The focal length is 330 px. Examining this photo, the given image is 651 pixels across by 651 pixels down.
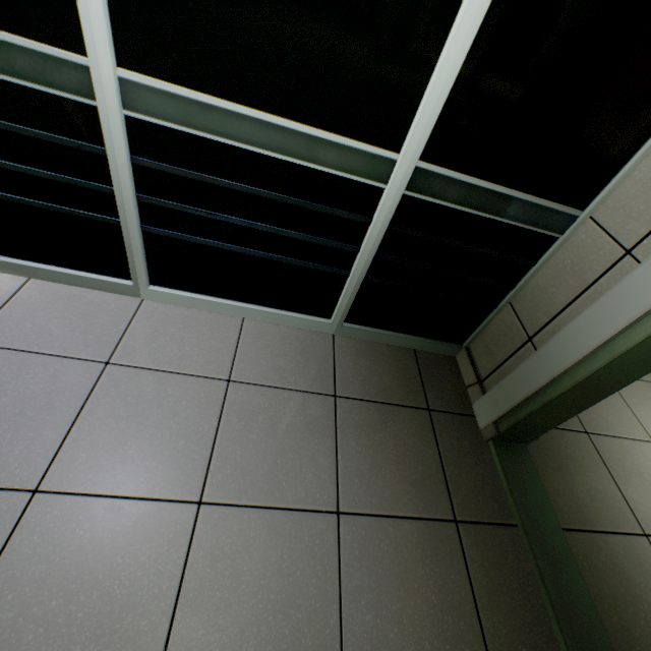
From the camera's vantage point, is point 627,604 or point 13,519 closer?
point 13,519

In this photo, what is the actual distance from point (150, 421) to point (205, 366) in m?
0.32

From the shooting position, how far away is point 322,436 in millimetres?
1412

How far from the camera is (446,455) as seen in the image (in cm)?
152

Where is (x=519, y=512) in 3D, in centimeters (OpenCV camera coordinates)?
(83, 80, 140)

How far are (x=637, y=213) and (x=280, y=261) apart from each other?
1.36 meters

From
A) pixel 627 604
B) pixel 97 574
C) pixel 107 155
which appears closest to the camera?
pixel 97 574

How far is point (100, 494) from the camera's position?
1068 mm

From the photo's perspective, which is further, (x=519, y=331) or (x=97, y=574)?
(x=519, y=331)

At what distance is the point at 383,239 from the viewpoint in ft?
4.68

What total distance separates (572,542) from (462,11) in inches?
78.0

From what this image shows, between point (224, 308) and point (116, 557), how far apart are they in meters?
1.07

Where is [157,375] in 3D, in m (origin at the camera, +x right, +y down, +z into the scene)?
(-0.72, 0.22, 1.39)

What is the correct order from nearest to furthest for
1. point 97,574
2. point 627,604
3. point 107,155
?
point 97,574 → point 107,155 → point 627,604

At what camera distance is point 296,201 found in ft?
4.24

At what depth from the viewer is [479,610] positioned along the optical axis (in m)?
1.14

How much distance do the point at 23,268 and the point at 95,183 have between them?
0.64 meters

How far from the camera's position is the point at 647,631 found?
1.24 m

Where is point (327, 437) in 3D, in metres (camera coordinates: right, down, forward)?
(0.01, 0.49, 1.41)

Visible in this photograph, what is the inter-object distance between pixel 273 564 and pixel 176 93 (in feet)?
5.08

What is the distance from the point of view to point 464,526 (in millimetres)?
1320

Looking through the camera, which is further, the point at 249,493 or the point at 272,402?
the point at 272,402

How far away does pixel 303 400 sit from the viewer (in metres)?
1.51
